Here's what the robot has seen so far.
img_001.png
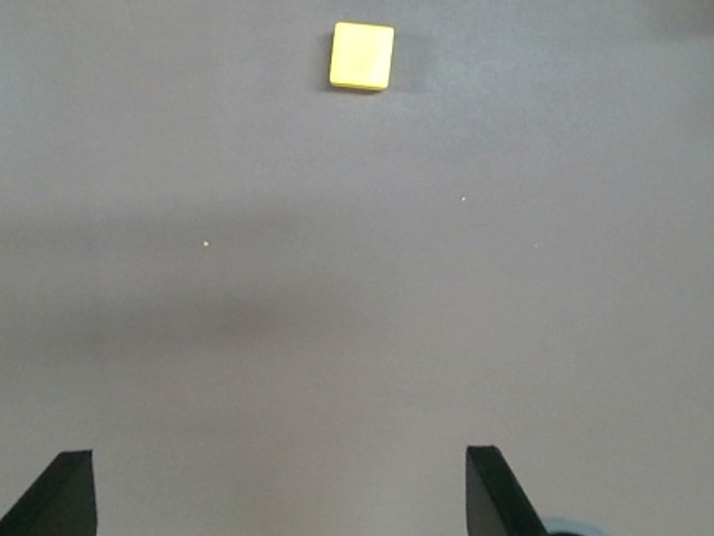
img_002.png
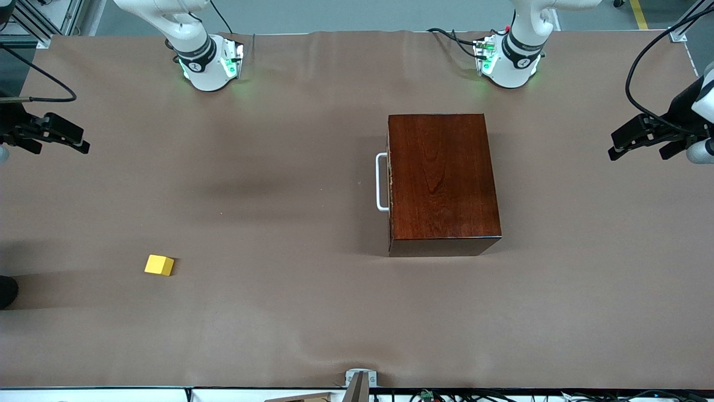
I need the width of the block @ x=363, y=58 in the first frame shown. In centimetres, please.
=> 4.9 centimetres.
